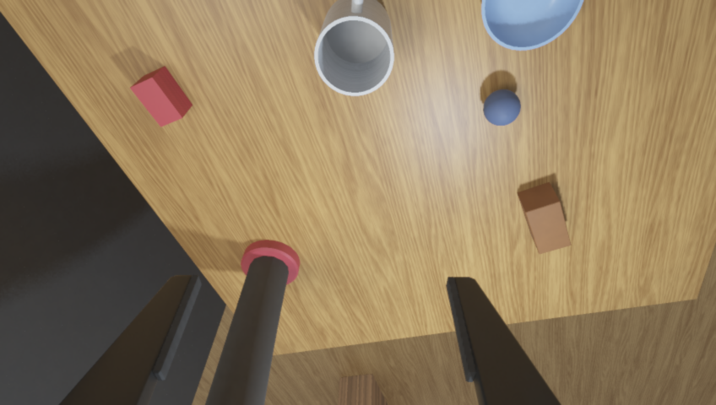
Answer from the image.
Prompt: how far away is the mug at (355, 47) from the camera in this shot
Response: approximately 44.1 centimeters

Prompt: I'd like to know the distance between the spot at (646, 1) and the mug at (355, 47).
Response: approximately 29.1 centimeters

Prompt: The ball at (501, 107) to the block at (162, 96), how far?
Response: approximately 36.8 centimeters

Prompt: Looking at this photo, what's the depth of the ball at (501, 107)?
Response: approximately 44.2 centimeters

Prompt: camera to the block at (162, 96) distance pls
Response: approximately 45.2 centimeters

